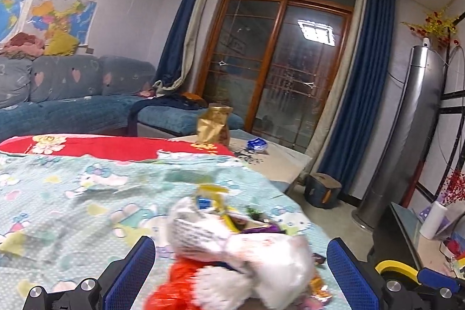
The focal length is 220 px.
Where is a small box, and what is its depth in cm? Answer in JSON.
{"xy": [323, 189], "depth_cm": 178.7}
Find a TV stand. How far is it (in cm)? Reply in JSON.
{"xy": [404, 231], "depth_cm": 84.7}
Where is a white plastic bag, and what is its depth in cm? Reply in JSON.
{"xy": [264, 259], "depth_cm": 16.8}
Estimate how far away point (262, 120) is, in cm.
258.3
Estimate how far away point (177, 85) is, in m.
2.373
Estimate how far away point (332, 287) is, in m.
0.252
